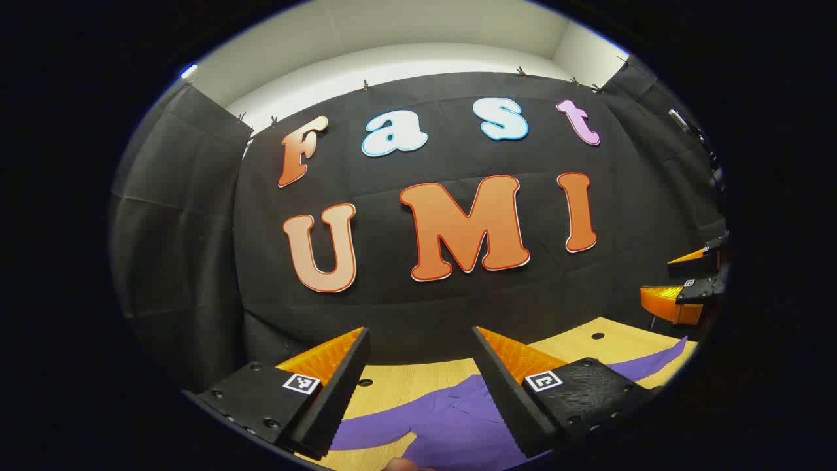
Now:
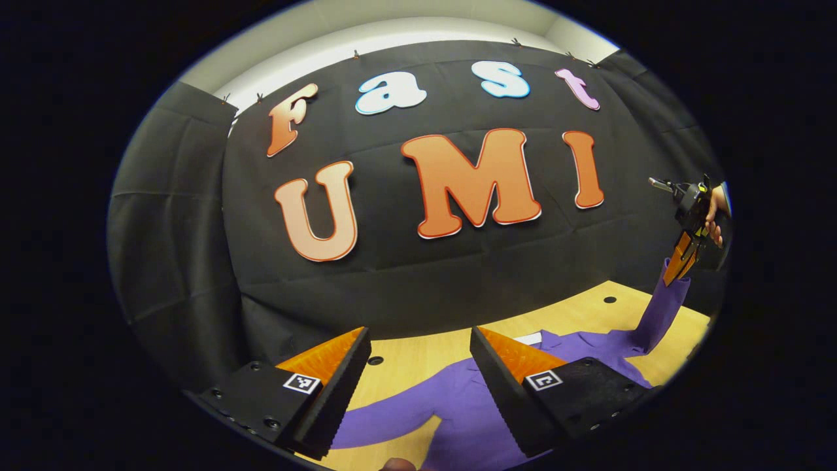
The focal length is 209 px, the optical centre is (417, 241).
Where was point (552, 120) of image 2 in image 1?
[548, 161]
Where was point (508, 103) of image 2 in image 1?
[505, 146]
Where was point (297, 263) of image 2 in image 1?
[300, 290]
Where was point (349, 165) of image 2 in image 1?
[352, 208]
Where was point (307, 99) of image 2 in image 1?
[318, 133]
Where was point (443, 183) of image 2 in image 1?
[437, 231]
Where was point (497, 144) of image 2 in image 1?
[491, 193]
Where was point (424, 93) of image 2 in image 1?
[425, 136]
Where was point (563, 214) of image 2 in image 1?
[553, 259]
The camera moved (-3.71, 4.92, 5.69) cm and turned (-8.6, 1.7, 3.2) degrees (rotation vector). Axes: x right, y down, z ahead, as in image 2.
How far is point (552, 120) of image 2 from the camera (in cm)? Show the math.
Match in image 1: (548, 161)
Lens distortion: too large to triangulate
Depth ≈ 50.3 cm
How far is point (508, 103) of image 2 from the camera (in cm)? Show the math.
Match in image 1: (505, 146)
Lens distortion: too large to triangulate
Depth ≈ 51.0 cm
